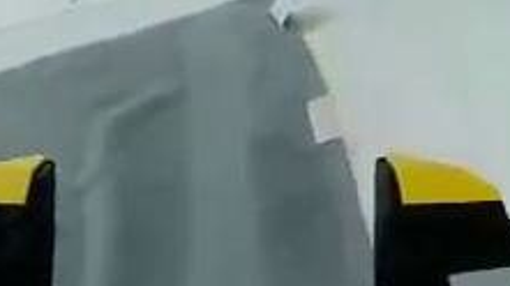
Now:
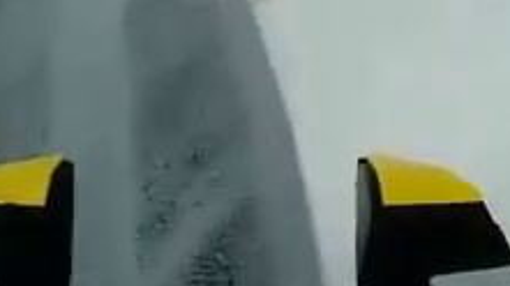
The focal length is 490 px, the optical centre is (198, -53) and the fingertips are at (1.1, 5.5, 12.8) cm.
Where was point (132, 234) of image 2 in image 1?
out of view
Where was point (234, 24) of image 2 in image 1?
[338, 172]
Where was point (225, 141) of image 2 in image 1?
[327, 255]
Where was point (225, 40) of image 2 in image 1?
[331, 185]
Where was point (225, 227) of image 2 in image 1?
out of view
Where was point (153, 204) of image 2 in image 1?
out of view
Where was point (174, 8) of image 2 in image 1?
[289, 151]
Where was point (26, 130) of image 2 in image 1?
[170, 239]
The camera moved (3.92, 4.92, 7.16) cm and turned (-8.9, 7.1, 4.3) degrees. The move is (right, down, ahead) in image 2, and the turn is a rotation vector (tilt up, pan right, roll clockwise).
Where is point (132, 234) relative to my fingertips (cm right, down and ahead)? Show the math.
In image 1: out of view, so can't triangulate
Depth ≈ 14.5 cm
Right of the camera ≈ -2.2 cm
Down from the camera ≈ 9.8 cm
Offset = (right, down, depth) - fingertips = (-2.2, 9.8, 14.5) - (1.1, 5.5, 12.8) = (-3.3, 4.3, 1.7) cm
Between the fingers? no
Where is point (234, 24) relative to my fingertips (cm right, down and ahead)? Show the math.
In image 1: (338, 172)
Lens distortion: too large to triangulate
Depth ≈ 20.7 cm
Right of the camera = (x - centre x) · depth / focal length = (234 - 198) · 20.7 / 490 = 1.5 cm
Down from the camera = (y - centre y) · depth / focal length = (24 - (-53)) · 20.7 / 490 = 3.3 cm
Offset = (right, down, depth) - fingertips = (1.5, 3.3, 20.7) - (1.1, 5.5, 12.8) = (0.4, -2.2, 7.9) cm
Between the fingers? no
